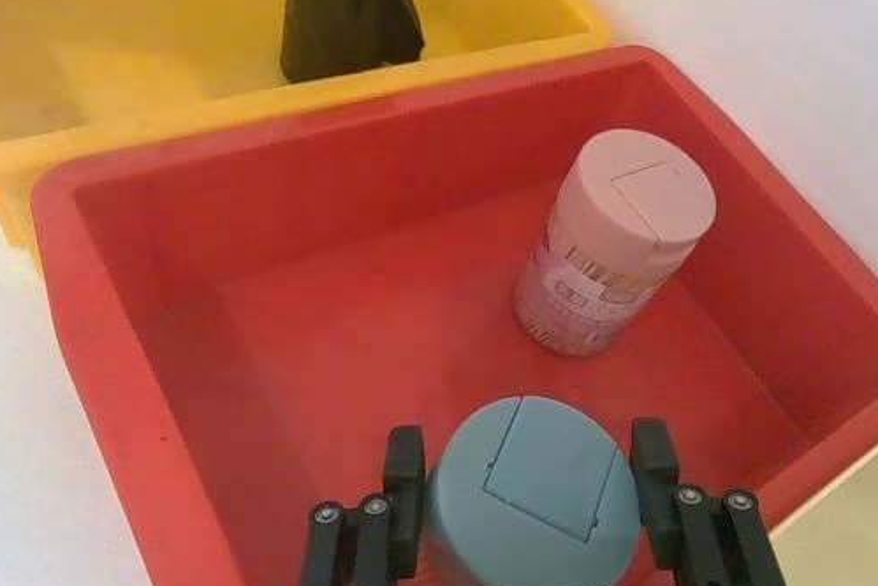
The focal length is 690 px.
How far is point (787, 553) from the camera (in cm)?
25.7
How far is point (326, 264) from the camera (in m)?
0.27
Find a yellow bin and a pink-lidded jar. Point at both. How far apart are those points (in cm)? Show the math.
Yellow bin: pixel (108, 9), depth ≈ 30.9 cm
Pink-lidded jar: pixel (636, 203), depth ≈ 22.0 cm
Difference across the image ≈ 24.2 cm
Depth difference = 30.9 − 22.0 = 8.9 cm
Straight-line distance = √(difference across the image² + depth difference²) = √(24.2² + 8.9²) = 25.8 cm
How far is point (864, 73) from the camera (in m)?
0.24
